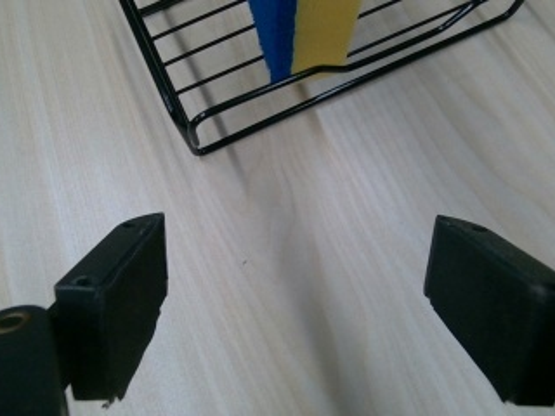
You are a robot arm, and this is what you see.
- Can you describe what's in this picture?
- Black gripper fingers are open over a pale wood-grain surface, with a black wire rack at the top holding a blue and yellow block that looks like a sponge.
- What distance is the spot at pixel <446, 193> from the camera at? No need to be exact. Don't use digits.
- Twenty centimetres
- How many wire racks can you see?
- Just one.
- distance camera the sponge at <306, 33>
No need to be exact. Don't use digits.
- Fifteen centimetres
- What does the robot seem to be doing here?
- Possibly placing a sponge-like block in a wire rack, or about to pick it up.
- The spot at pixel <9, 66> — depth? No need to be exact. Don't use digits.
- Twenty-three centimetres
